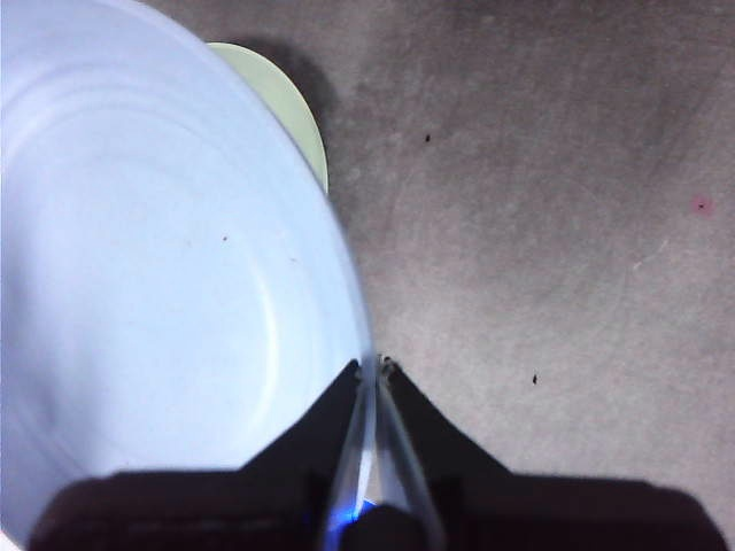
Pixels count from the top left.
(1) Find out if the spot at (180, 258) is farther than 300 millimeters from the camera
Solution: nope
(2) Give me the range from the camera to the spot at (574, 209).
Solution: 303 millimeters
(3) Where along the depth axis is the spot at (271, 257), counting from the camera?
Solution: 166 millimeters
